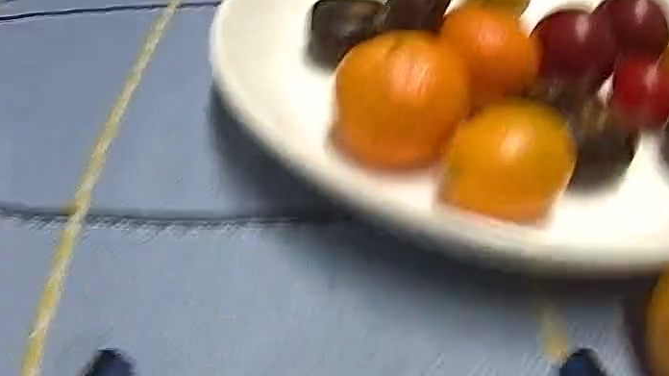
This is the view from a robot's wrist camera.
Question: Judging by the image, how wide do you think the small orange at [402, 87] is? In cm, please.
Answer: Around 4.4 centimetres across.

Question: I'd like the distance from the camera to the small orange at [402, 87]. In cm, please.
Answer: I'd estimate 18.3 centimetres.

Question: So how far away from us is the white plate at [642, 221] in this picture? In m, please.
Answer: 0.191 metres or so.

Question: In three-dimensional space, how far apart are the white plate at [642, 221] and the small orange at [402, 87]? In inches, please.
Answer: Close to 3.9 inches.

